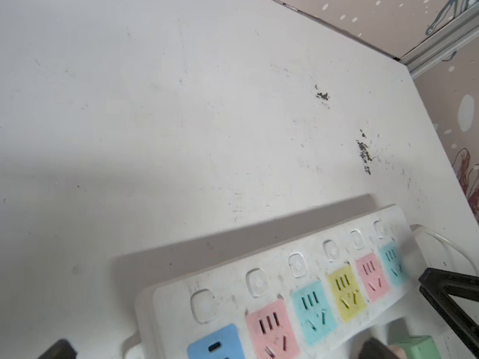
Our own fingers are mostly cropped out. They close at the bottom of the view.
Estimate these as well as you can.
The distance from the fingertips to the power strip @ 244,321 is 9.0 cm.
